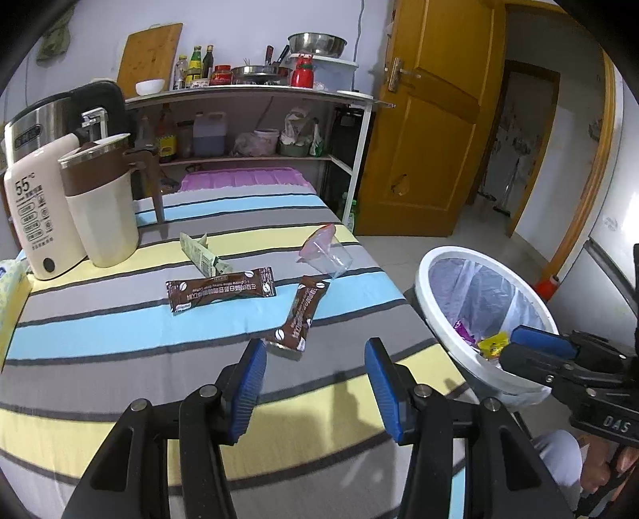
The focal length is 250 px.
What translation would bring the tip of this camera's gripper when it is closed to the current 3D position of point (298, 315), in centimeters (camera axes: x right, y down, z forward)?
(-1.4, -0.7, 5.4)

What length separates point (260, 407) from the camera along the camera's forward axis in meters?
0.14

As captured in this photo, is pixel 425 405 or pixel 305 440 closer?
pixel 425 405

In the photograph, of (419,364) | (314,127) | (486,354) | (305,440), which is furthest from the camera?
(314,127)

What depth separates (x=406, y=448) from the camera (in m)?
0.12

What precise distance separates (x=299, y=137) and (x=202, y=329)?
3.633ft

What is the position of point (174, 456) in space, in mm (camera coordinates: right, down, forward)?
(-85, 106, 99)

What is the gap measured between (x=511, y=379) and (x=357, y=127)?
45.92 inches

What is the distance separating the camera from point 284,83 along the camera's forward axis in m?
0.70

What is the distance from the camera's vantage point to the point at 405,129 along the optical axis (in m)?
0.97

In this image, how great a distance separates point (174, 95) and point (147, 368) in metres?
0.87

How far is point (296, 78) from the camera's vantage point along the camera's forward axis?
66.6 centimetres

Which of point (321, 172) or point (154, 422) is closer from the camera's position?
point (154, 422)

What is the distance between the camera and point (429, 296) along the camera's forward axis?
0.23m

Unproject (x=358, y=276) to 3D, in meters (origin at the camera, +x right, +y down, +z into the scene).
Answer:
(0.044, -0.002, 0.252)

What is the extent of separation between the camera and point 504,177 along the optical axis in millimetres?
2434

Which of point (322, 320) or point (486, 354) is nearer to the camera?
point (322, 320)

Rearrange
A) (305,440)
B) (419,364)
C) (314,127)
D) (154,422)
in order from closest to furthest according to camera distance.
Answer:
(154,422)
(305,440)
(419,364)
(314,127)

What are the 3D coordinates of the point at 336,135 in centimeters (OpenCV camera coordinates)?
(10.3, -73.8, 110.0)

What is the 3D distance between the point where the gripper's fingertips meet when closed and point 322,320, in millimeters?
71

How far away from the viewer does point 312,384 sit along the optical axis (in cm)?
15.6

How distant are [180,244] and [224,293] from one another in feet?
0.31

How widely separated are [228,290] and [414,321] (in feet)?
0.55

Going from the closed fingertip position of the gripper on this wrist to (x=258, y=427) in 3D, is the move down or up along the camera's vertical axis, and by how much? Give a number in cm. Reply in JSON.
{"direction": "down", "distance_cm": 5.6}

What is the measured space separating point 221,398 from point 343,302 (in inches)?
6.34

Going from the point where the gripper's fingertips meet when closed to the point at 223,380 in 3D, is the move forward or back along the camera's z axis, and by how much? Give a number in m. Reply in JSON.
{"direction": "back", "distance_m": 0.048}

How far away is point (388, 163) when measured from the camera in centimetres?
108.6
